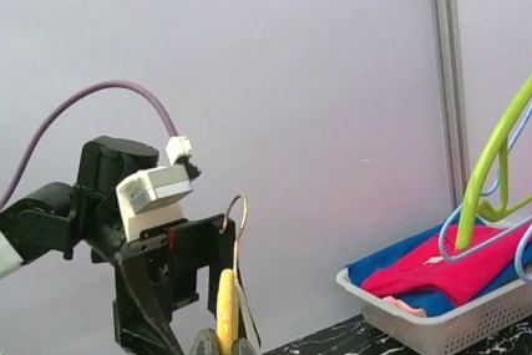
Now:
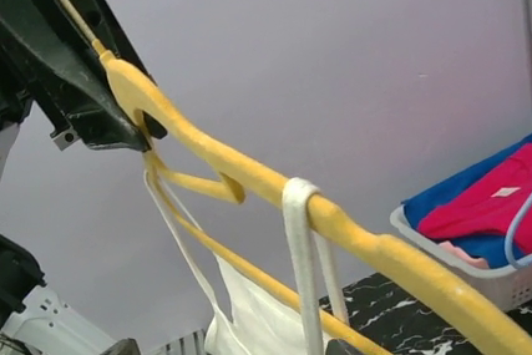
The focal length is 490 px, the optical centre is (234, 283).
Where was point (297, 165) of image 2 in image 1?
[252, 225]
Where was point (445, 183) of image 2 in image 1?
[383, 252]
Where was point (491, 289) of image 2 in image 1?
[429, 335]
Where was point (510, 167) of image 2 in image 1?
[437, 241]
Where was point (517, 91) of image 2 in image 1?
[440, 182]
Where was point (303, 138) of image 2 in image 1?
[262, 200]
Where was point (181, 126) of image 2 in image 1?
moved
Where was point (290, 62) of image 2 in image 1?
[256, 133]
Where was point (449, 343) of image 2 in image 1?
out of view
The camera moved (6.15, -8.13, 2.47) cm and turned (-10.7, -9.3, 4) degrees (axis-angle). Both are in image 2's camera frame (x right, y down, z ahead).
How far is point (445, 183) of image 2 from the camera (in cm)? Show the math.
In image 1: (383, 252)
Lens distortion: small
With the camera's turn undone = (383, 252) rotated by (10.7, 9.3, -4) degrees = (476, 138)
Shift in y = 138 - 183 = -45 px
Pixels from centre = 138 - 283 = -145 px
Depth = (focal length · move down - pixels from centre · move ahead) / shift = (490 · (-8.13) - (-145) · 2.47) / (-45) = (-3983.7 - (-358.15)) / (-45) = -3625.55 / (-45) = 80.6 cm
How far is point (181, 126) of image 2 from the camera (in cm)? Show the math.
In image 1: it moved, so can't triangulate
Depth by eye ≈ 17.4 cm
